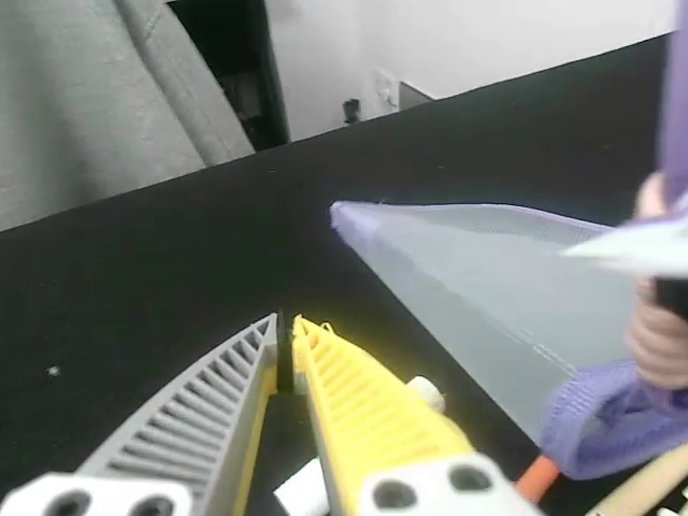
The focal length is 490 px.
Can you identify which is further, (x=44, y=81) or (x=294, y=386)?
(x=44, y=81)

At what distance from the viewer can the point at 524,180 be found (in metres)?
0.380

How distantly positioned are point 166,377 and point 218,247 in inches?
4.64

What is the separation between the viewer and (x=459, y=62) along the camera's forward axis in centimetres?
112.1

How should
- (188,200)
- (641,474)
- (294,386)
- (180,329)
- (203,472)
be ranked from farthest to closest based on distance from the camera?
(188,200) > (180,329) > (641,474) > (294,386) > (203,472)

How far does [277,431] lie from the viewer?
9.38 inches

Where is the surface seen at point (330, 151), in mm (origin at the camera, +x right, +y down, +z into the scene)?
(-1, -96, 466)

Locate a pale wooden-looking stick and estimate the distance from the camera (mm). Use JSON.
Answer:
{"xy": [645, 485], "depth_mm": 194}

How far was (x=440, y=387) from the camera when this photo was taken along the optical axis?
0.803 ft

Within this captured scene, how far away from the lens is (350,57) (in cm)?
152.8

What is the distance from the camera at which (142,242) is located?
1.272 feet

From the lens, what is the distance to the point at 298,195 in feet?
1.347

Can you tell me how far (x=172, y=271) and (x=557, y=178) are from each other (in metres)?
0.296

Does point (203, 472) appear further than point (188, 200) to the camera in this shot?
No

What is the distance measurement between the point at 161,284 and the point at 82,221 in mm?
137

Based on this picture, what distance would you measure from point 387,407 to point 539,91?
0.494m

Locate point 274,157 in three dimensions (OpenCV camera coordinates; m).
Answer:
(-0.055, -0.091, 0.472)

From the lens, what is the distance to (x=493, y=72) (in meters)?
1.033
